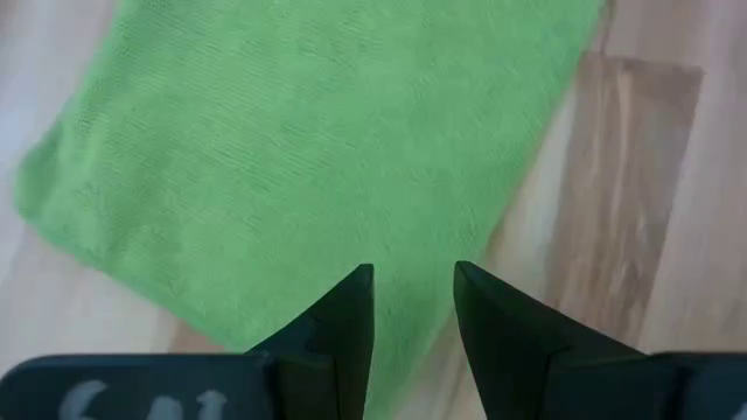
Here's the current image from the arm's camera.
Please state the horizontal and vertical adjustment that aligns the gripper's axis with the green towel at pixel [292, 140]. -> left: 0.045 m; up: 0.031 m
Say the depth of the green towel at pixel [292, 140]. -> 0.157 m
